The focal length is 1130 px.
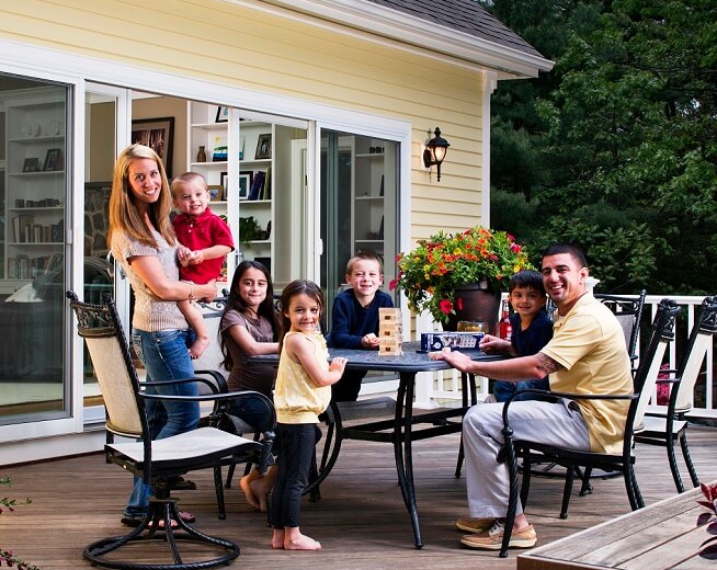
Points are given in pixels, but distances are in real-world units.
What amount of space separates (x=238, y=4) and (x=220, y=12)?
0.14 m

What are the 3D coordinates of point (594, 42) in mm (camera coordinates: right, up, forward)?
(3256, 3350, 15635)

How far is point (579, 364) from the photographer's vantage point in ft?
14.5

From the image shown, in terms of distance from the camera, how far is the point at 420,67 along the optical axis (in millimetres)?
9474

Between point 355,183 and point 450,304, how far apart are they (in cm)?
399

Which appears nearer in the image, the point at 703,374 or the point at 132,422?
the point at 132,422

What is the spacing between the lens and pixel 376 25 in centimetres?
846

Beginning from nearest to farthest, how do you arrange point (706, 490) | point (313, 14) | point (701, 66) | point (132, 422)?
point (706, 490), point (132, 422), point (313, 14), point (701, 66)

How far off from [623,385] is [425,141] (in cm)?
540

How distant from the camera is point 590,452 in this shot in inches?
174

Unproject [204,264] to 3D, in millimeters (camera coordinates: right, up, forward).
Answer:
(-738, 97, 5386)

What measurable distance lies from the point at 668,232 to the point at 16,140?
1077cm

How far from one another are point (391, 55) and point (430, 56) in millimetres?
455

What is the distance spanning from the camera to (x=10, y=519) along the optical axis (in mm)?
4907

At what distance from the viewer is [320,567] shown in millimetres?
4177

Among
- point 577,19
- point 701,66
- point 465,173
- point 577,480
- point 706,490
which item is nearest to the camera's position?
point 706,490

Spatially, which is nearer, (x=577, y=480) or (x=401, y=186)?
(x=577, y=480)

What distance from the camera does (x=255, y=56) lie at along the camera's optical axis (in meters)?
7.84

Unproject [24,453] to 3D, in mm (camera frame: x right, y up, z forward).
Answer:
(-1879, -947, 6312)

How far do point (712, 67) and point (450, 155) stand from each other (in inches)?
241

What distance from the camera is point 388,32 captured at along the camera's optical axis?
8.64 metres

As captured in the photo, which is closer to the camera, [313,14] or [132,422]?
[132,422]

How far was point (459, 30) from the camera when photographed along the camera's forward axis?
939cm
